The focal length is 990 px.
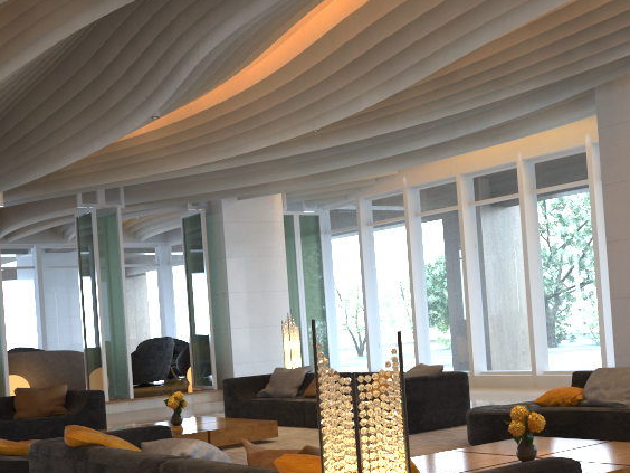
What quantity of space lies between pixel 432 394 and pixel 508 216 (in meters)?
6.11

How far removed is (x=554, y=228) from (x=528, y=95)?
3.80m

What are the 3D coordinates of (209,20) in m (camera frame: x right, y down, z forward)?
(-0.82, -1.70, 8.10)

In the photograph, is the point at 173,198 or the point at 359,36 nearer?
the point at 359,36

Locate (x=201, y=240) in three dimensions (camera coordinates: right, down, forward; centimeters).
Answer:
(-199, 9, 1784)

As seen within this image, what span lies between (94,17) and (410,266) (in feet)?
34.3

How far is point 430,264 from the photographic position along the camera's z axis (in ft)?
56.1

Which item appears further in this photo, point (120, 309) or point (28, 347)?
point (28, 347)

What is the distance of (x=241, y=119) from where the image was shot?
40.5ft

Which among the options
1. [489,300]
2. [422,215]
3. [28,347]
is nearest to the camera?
[489,300]

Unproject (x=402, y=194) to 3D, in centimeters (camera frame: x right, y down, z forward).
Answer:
(157, -76, 1773)

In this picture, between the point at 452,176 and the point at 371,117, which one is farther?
the point at 452,176

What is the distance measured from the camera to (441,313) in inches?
664

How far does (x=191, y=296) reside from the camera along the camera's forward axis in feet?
60.0

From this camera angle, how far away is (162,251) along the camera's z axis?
25.2 m

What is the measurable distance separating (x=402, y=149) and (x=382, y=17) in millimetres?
4762

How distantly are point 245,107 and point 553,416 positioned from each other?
5.87 m

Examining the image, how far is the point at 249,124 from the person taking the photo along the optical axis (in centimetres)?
1251

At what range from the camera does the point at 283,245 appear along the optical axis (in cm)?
1827

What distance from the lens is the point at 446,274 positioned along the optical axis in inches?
661

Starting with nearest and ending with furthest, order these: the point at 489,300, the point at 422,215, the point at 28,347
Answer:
the point at 489,300, the point at 422,215, the point at 28,347

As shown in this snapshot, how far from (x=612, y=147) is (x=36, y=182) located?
29.6ft

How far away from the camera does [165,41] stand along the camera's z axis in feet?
29.2
